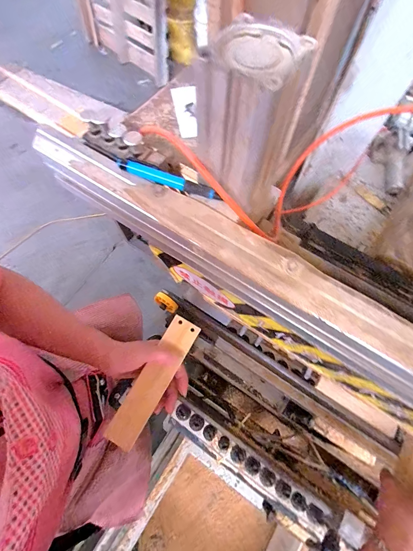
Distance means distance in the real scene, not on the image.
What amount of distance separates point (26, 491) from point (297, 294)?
0.271 metres

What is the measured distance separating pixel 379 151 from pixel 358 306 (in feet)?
2.273

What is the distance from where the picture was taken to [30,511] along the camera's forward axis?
200 millimetres

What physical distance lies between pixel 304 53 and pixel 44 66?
0.173m

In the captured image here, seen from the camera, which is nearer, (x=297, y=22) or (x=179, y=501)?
(x=297, y=22)

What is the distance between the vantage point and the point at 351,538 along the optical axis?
1.147 feet

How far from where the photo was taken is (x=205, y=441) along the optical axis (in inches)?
20.21

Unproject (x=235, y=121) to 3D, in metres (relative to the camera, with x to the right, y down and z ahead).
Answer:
(0.022, -0.117, 0.199)

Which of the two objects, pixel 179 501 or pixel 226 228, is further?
pixel 179 501

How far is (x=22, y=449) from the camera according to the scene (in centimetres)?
20.5

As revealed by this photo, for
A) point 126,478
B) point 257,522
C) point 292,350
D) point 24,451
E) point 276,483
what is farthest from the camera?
point 257,522

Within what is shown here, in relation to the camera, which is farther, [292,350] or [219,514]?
[219,514]

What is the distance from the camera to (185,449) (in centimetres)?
94.5

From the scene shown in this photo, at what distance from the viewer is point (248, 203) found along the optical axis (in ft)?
0.915

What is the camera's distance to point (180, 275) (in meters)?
0.390

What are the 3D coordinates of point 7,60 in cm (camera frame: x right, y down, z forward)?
(-11.8, -12.7, 15.4)

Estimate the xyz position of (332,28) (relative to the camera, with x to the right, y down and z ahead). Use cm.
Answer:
(29.5, -57.6, 60.8)

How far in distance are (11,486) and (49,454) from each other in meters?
0.032

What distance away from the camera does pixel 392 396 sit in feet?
0.935

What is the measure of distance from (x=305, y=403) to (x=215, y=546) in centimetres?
97.0

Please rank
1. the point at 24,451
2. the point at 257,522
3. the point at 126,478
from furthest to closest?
the point at 257,522, the point at 126,478, the point at 24,451

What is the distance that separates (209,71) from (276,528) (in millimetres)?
1434

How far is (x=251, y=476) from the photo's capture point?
487 millimetres
